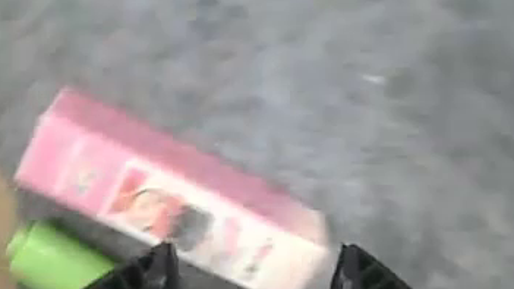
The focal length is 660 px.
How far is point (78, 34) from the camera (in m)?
0.126
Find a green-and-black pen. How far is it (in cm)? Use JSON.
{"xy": [68, 257], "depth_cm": 14.6}
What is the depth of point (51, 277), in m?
0.147
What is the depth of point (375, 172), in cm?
13.8
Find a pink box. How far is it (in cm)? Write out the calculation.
Position in the image: (176, 198)
Edge pixels: (158, 240), (199, 151)
Span in the image = sqrt((199 - 158)^2 + (240 - 151)^2) = 98 px
Physical span ≈ 2.0 cm
Distance from the camera = focal length * physical span / span in the image = 660 * 2.0 / 98 = 13.5 cm
